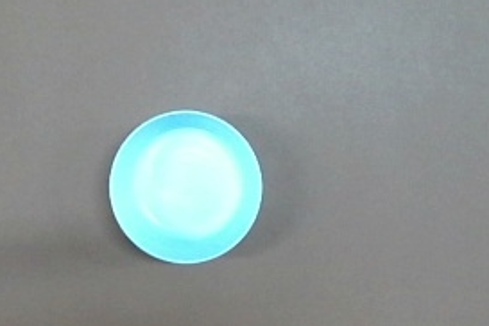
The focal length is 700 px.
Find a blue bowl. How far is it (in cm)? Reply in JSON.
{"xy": [185, 183], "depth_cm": 58.5}
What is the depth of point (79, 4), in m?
0.56
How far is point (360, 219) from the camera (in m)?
0.59
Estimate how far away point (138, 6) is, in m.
0.56
